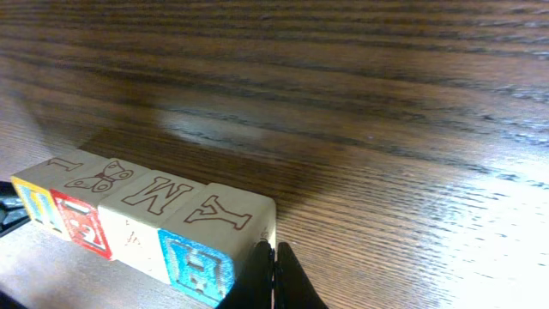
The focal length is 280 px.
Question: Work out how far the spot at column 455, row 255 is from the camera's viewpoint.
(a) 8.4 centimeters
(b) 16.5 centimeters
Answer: (a)

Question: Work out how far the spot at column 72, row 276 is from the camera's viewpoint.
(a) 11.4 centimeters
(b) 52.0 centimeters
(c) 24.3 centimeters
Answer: (c)

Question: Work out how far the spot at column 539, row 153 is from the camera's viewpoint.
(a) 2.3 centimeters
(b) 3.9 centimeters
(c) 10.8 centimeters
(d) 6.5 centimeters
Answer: (d)

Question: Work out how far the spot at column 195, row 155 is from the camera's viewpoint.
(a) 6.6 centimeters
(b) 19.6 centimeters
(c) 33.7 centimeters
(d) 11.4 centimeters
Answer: (d)

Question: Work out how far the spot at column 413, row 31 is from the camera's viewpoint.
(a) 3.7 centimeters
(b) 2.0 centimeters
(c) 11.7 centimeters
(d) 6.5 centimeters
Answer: (d)

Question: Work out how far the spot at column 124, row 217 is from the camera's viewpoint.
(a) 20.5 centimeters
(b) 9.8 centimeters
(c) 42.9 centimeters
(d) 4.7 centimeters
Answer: (b)

